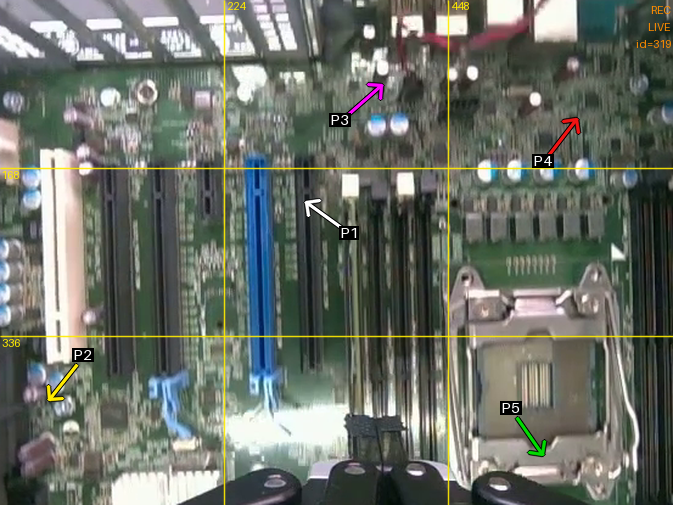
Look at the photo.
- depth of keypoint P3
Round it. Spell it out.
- twenty-one centimetres
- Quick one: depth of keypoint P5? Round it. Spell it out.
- twenty centimetres
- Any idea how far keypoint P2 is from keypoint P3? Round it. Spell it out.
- twenty centimetres
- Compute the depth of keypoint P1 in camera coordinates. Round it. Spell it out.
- twenty centimetres
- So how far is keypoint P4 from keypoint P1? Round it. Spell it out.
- twelve centimetres
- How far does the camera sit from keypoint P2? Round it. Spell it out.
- twenty-one centimetres
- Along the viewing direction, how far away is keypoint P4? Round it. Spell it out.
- twenty centimetres
